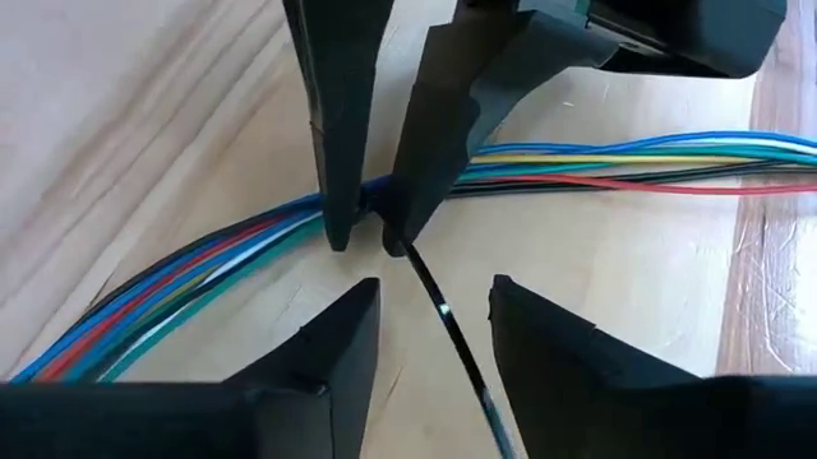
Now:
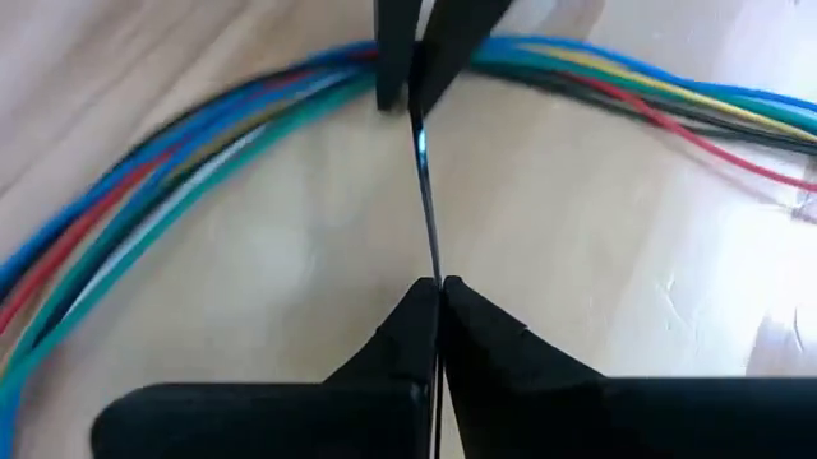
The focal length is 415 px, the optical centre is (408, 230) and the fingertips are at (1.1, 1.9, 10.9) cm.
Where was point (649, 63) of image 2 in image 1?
[565, 143]
